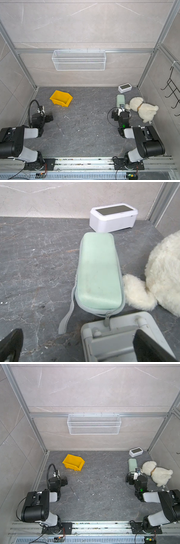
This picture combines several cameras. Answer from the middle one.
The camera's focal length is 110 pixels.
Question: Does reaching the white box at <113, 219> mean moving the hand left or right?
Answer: Right, no doubt.

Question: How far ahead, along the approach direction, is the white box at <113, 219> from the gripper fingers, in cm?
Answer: Approx. 26.5 cm.

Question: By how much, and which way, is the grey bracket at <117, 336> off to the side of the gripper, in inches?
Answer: About 1.8 in to the right.

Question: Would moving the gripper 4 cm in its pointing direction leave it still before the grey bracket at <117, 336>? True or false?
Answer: False

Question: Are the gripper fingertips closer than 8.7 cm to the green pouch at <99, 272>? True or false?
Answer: False

